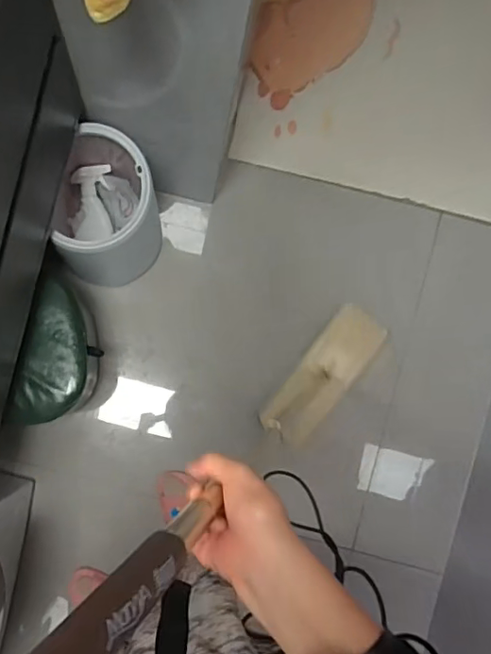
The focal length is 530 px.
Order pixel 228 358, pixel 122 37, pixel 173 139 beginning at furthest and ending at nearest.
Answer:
pixel 228 358 → pixel 173 139 → pixel 122 37

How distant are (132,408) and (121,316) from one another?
1157mm

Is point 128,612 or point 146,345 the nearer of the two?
point 128,612

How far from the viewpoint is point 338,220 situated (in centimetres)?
132.0

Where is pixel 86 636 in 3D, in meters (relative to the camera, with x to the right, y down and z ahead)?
(-0.069, 0.136, 0.212)

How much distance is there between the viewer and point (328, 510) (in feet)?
3.905

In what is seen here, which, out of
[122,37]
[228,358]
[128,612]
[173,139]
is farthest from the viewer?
[228,358]

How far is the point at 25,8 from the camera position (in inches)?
23.75

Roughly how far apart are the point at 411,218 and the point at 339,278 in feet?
0.683

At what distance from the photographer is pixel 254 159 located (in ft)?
4.169

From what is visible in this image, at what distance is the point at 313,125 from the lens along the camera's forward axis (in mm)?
1329

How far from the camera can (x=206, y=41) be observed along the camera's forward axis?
106.6cm

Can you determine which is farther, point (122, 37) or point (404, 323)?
point (404, 323)

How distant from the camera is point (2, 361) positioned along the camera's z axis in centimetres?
78.6

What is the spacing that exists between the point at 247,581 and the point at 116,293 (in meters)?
0.941

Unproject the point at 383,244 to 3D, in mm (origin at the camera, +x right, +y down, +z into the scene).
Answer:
(310, -181, 1332)

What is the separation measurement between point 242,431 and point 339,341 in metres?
0.298

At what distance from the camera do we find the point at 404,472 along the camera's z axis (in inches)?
48.72

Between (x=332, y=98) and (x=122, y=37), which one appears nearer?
(x=122, y=37)

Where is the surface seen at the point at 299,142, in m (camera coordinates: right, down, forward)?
(0.114, -0.413, 1.314)

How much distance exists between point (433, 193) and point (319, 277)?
0.318 meters

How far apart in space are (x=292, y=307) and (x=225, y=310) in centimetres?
15.7

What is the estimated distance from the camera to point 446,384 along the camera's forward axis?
1325mm
